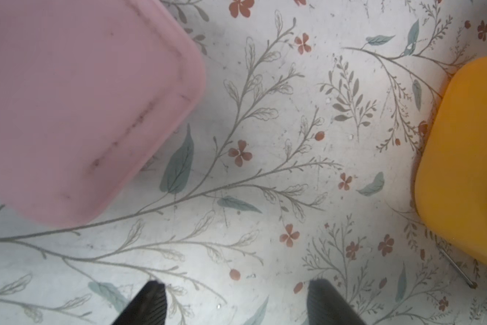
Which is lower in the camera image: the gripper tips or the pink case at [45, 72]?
the gripper tips

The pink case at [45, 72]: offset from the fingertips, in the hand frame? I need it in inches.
left 2.5 inches, up 2.9 inches, forward 0.9 inches

